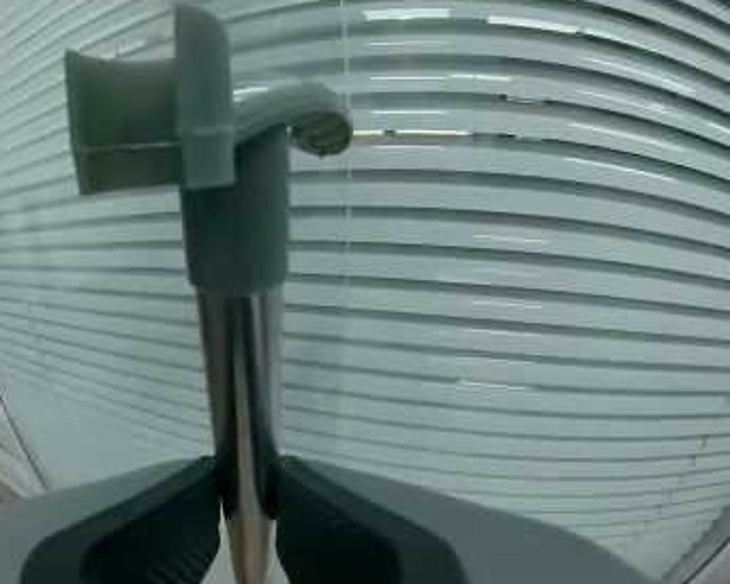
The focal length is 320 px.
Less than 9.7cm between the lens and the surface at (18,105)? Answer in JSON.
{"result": false}

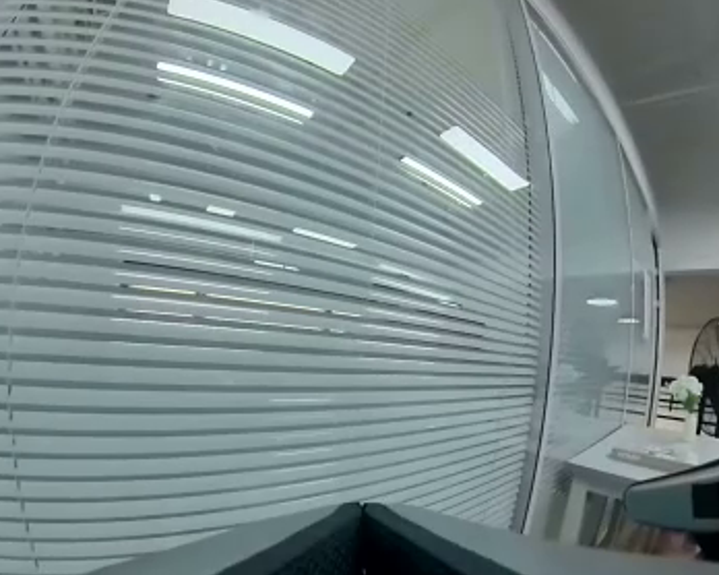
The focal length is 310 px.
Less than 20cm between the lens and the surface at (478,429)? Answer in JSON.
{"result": false}

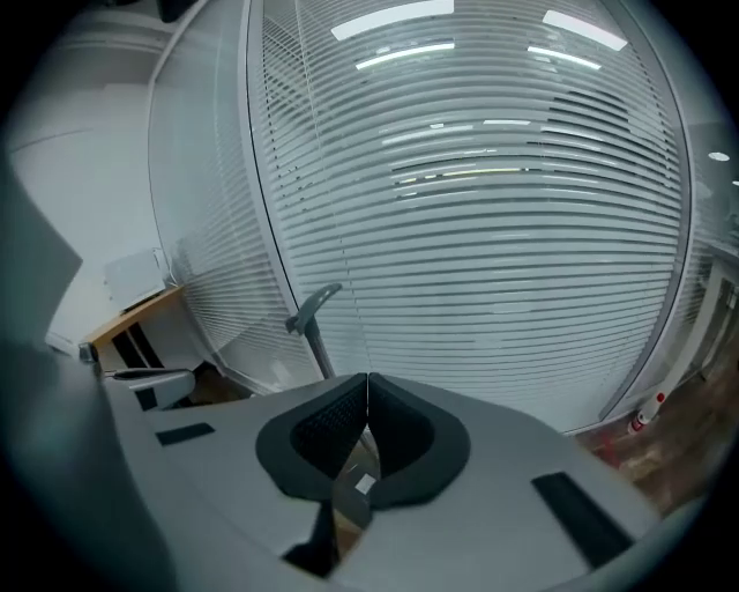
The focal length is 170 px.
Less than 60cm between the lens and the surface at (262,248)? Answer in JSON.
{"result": true}

